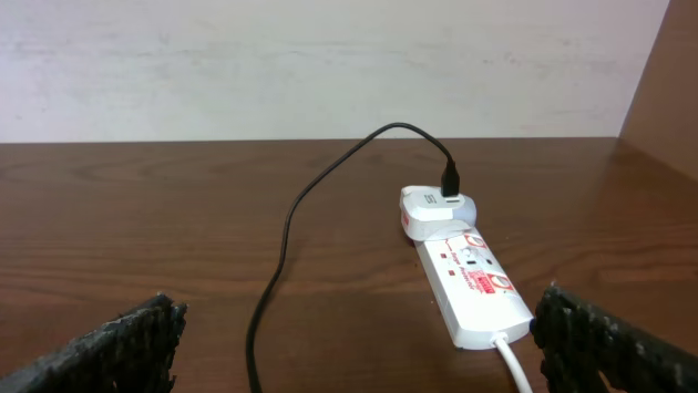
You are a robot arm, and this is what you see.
What's the range from the camera to the spot at pixel (x=617, y=299), in meters? No need to be exact.
Close to 0.32 m.
Can you tell if the brown wooden panel at (x=671, y=74) is more than 0.3 m away from the camera? Write 1 for yes and 0 for no.
1
If I'm looking through this camera, how far away is the spot at pixel (x=592, y=343), in meters? No need to be exact.
The depth is 0.07 m.
Can you tell how far the spot at pixel (x=531, y=177) is from the camera, in meters? No need to be exact.
0.52 m, roughly.
Is the spot at pixel (x=38, y=235) nearer the camera than the spot at pixel (x=139, y=58) is? Write 1 for yes and 0 for no.
1
How far away from the viewer does the spot at pixel (x=379, y=62) sit, in meters? No need to be exact.
Estimated at 0.56 m.
